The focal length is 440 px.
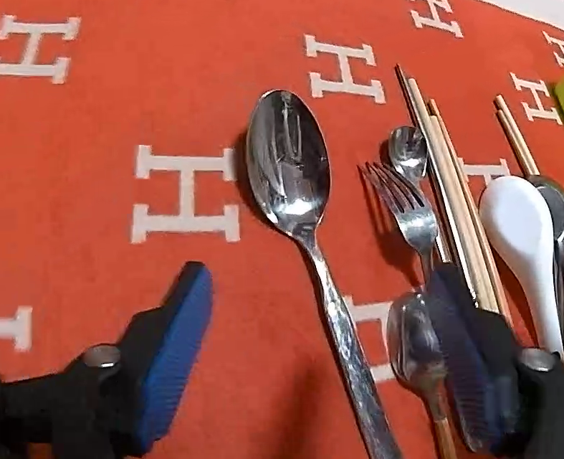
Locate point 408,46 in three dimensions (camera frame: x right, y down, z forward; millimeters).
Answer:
(84, -120, 267)

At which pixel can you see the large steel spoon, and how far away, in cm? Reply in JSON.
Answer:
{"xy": [292, 170], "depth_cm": 18.9}

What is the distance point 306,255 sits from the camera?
19.6 cm

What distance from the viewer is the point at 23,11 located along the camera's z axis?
189 millimetres

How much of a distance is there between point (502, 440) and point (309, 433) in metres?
0.116

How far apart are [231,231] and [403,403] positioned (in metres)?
0.109

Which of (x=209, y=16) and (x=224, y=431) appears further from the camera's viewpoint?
(x=209, y=16)

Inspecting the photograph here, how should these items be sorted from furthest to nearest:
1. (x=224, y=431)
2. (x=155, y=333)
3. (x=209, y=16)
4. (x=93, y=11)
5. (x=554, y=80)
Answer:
(x=554, y=80) → (x=209, y=16) → (x=93, y=11) → (x=224, y=431) → (x=155, y=333)

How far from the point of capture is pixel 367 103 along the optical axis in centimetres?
23.7

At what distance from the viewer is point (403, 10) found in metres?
0.279

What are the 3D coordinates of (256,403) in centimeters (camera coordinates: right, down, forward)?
(-1.1, 7.0, 16.8)

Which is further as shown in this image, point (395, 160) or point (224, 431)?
point (395, 160)

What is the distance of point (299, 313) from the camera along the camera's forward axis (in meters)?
0.186

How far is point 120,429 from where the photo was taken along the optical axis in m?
0.070

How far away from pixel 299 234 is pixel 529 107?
8.78 inches

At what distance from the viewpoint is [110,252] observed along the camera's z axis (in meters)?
0.170

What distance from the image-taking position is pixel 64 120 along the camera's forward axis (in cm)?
18.1

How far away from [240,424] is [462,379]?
0.337 feet
